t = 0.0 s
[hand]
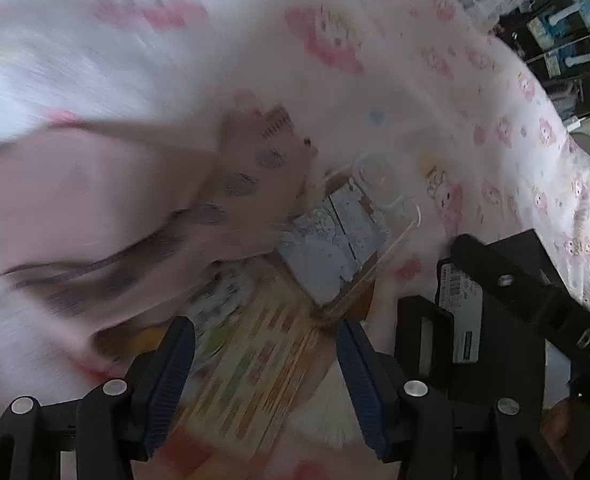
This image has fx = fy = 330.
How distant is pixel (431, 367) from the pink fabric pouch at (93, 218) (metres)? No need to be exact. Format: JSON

{"answer_m": 0.25}

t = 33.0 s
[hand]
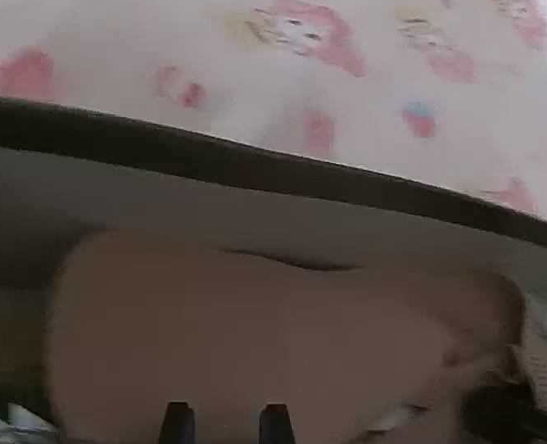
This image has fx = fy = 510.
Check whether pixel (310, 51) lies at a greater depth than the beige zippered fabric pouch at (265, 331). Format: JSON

{"answer": true}

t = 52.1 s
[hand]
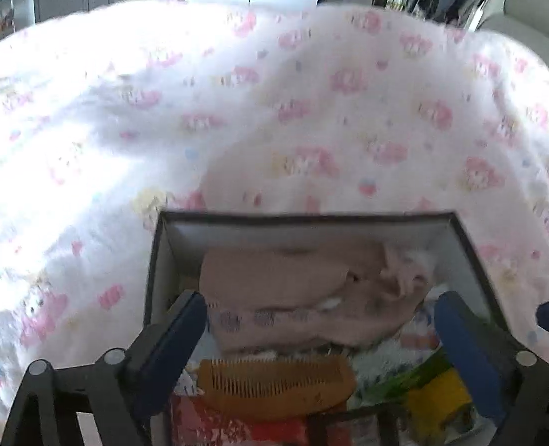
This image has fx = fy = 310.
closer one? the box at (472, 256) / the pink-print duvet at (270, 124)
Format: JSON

{"answer": "box"}

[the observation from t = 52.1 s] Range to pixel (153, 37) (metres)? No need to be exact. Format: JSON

{"answer_m": 0.61}

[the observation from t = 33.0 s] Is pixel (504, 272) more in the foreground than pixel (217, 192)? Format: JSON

{"answer": false}

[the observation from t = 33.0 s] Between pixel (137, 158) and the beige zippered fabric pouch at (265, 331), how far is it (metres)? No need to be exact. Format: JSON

{"answer_m": 0.07}

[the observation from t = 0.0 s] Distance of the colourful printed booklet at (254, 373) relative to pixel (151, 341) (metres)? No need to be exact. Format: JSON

{"answer_m": 0.06}

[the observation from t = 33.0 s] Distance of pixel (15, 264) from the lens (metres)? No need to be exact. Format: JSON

{"answer_m": 0.14}

